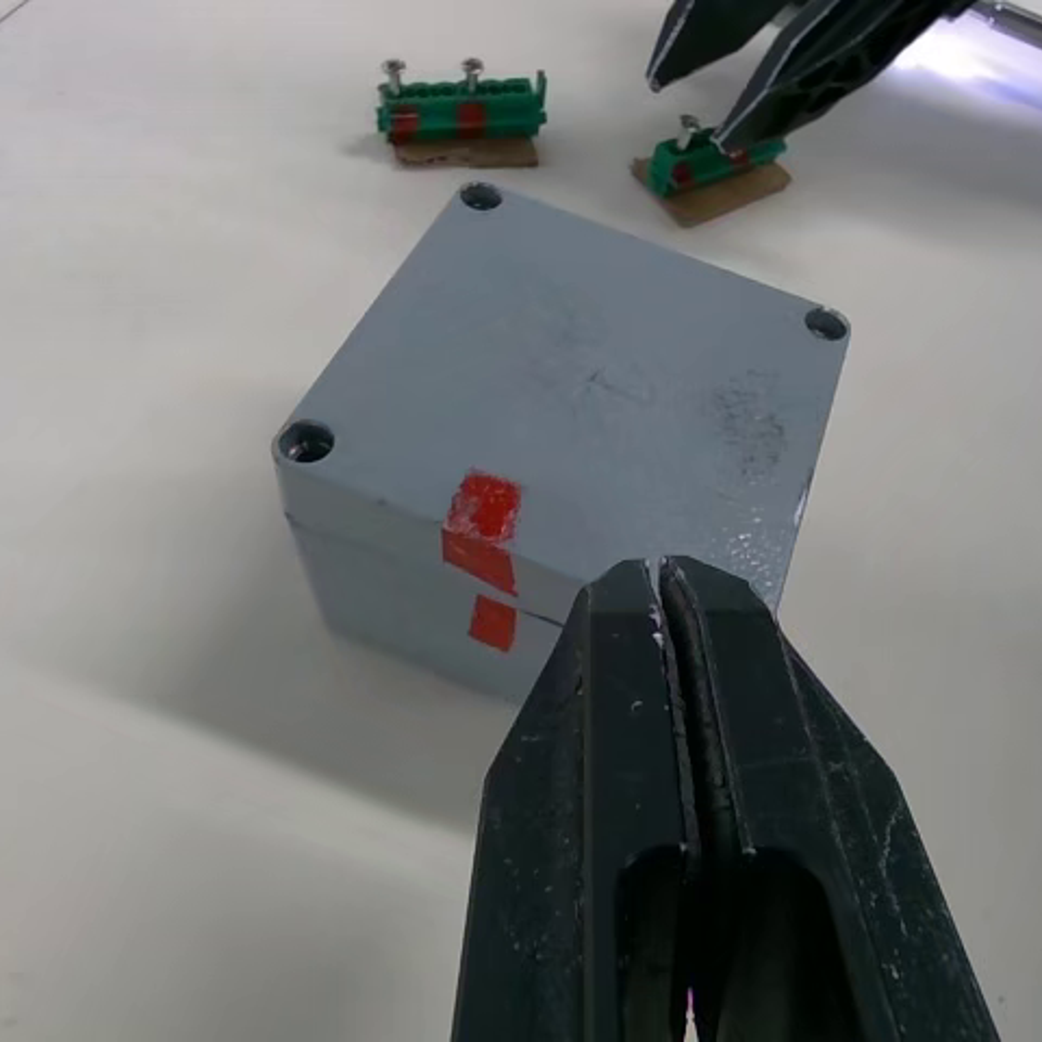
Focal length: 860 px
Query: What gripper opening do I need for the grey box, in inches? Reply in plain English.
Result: Just about 2.9 inches.
